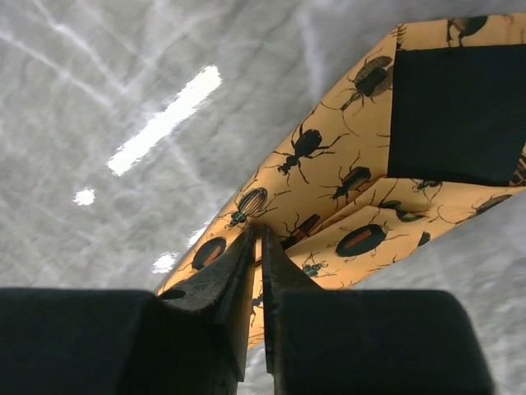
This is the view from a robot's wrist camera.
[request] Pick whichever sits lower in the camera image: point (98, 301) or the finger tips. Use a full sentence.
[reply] Point (98, 301) is lower in the camera image.
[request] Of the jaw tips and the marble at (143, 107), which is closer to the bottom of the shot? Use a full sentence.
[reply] The jaw tips are closer to the bottom edge than the marble at (143, 107).
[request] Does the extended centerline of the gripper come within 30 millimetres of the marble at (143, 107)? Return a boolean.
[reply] False
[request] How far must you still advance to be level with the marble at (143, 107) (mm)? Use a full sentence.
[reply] For the fingertips to be even with the marble at (143, 107), the arm must advance 25 millimetres.
